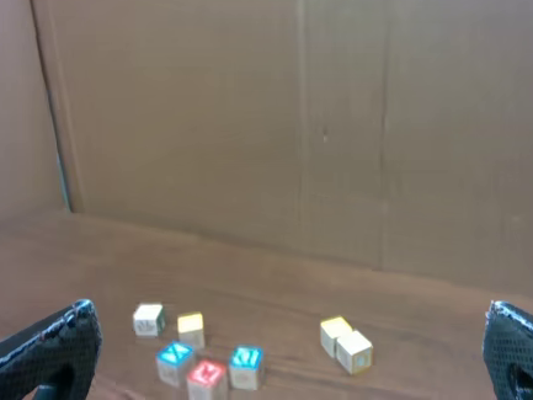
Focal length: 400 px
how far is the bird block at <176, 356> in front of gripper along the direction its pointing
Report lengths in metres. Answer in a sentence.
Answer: The axial distance from the jaws to the bird block at <176, 356> is 0.251 metres.
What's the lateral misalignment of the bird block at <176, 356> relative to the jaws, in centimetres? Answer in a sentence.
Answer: To line the gripper up with the bird block at <176, 356>, it needs to move 12.9 centimetres to the left.
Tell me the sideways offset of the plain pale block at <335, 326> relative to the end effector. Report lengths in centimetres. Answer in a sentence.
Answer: In the left-right direction, the plain pale block at <335, 326> is displaced from the claw by 5.4 centimetres to the right.
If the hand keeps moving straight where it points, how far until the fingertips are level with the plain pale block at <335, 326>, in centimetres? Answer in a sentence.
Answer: For the fingertips to be even with the plain pale block at <335, 326>, the arm must advance 29.7 centimetres.
